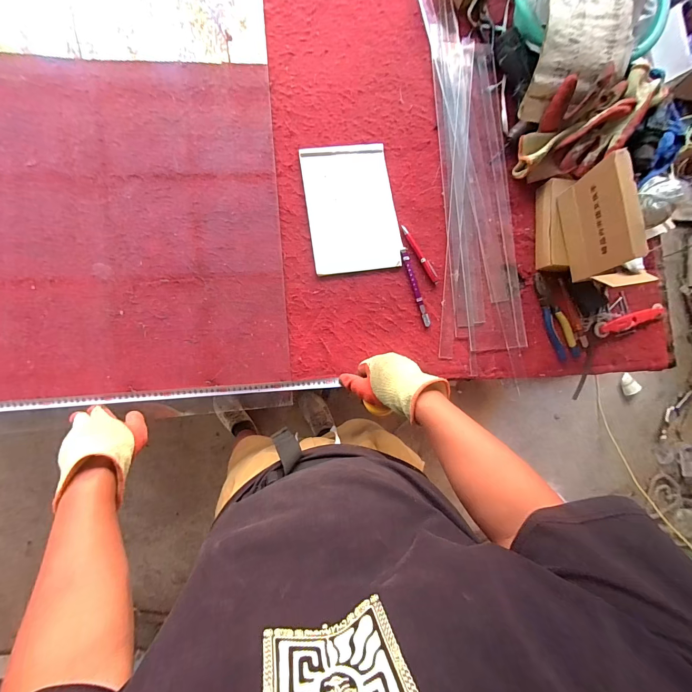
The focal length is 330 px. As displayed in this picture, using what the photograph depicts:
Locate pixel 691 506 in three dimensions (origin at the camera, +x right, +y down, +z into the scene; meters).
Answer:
(1.847, 0.861, 1.780)

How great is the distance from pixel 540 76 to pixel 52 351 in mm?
1059

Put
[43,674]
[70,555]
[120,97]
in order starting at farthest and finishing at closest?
[120,97] → [70,555] → [43,674]

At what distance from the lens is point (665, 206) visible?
2.296 ft

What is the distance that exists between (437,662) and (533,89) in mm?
909

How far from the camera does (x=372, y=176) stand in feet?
2.309

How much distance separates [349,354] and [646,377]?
196.1cm

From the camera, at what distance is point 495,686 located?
17.9 centimetres

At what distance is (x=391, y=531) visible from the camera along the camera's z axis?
12.32 inches

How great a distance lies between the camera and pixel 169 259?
63.2cm

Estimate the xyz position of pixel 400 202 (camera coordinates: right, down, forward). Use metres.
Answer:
(0.116, -0.305, 0.707)

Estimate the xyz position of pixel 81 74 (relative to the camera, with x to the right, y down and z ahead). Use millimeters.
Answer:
(-502, -514, 631)

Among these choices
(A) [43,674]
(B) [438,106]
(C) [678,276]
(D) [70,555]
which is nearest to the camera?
(A) [43,674]

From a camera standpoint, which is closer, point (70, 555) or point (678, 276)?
point (70, 555)

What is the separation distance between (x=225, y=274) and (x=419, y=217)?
1.375ft

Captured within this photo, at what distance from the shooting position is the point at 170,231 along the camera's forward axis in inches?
25.06

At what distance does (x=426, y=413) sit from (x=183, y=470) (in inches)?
49.61

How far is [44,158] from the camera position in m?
0.620

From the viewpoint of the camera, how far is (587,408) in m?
1.706

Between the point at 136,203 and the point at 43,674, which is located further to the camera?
the point at 136,203

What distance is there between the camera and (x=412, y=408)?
20.61 inches

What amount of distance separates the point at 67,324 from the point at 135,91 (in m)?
0.467

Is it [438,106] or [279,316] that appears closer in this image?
[279,316]
